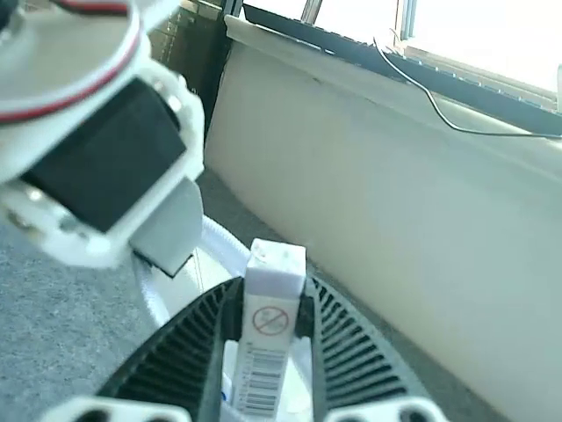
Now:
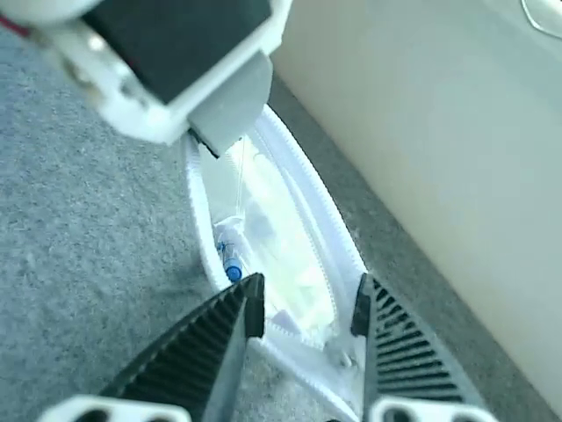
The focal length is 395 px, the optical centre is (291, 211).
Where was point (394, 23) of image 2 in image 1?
[338, 147]
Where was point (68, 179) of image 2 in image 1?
[39, 345]
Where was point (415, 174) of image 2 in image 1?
[392, 274]
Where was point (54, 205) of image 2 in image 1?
[25, 375]
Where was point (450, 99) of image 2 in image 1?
[403, 200]
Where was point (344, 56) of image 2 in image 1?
[301, 181]
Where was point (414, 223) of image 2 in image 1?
[404, 324]
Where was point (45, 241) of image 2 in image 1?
[17, 415]
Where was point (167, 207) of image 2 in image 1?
hidden
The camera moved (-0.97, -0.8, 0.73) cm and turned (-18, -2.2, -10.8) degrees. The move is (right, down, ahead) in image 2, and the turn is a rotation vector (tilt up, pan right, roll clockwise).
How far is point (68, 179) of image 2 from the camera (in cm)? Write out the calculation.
In image 1: (39, 345)
Lens distortion: small
With the camera's turn undone = (39, 345) rotated by (18, 2.2, 10.8) degrees = (60, 171)
Disparity in x = 60 − 68 = -8 px, too small to triangulate
Depth by eye ≈ 31.5 cm
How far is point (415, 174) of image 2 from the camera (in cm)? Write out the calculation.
In image 1: (392, 274)
Lens distortion: small
With the camera's turn undone = (392, 274) rotated by (18, 2.2, 10.8) degrees = (406, 169)
Disparity in x = 406 − 415 = -9 px, too small to triangulate
Depth by eye ≈ 48.9 cm
